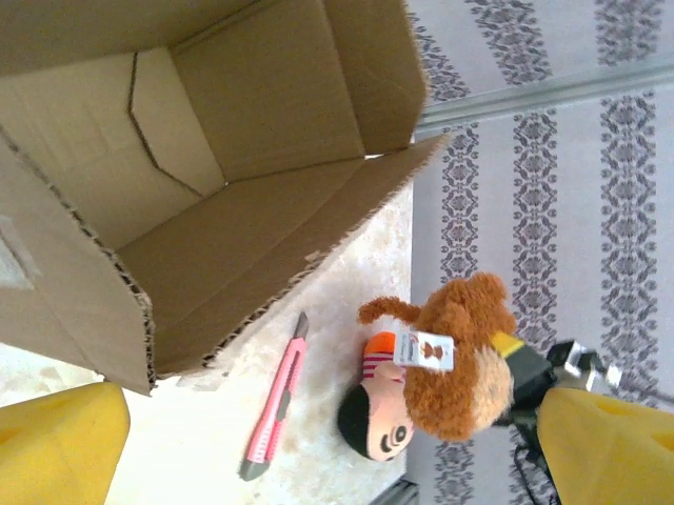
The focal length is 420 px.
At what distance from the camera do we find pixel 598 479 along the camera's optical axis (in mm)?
75

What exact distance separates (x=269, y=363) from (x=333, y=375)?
0.135 metres

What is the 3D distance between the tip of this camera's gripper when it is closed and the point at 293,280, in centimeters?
5.7

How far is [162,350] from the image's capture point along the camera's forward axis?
0.143 meters

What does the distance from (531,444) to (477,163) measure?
1.713 ft

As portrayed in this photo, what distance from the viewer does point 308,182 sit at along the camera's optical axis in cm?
30.7

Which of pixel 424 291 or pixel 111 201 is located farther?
pixel 424 291

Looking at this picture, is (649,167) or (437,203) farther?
(437,203)

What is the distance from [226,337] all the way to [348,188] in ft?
0.519

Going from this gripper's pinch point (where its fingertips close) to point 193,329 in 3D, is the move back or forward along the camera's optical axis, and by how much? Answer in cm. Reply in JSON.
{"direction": "forward", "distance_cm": 5.4}

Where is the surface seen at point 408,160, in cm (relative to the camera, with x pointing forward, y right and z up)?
(25.1, 4.7, 5.8)

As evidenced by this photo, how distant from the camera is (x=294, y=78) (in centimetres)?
30.5

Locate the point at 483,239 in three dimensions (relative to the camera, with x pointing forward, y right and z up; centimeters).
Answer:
(76.8, 28.6, 3.1)

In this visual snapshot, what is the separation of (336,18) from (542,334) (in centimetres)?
63.3

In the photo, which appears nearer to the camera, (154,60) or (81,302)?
(81,302)

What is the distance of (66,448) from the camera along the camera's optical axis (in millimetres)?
74

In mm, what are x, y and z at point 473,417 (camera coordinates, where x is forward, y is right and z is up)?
(377, 131, -148)

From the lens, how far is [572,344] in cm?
47.1

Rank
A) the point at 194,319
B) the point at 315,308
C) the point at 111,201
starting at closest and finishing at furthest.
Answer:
the point at 194,319 < the point at 111,201 < the point at 315,308

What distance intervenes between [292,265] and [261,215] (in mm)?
119

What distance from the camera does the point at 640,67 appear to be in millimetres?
628

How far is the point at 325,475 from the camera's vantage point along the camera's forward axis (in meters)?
0.552

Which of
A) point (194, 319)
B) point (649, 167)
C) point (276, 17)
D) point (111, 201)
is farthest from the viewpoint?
point (649, 167)

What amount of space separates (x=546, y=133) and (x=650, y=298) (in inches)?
12.42

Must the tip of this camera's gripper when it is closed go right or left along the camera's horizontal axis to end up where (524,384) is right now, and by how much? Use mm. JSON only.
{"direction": "right", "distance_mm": 199}

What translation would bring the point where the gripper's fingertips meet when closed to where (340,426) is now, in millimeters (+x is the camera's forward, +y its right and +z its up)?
(475, 14, -201)

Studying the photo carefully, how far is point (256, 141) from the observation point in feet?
1.182
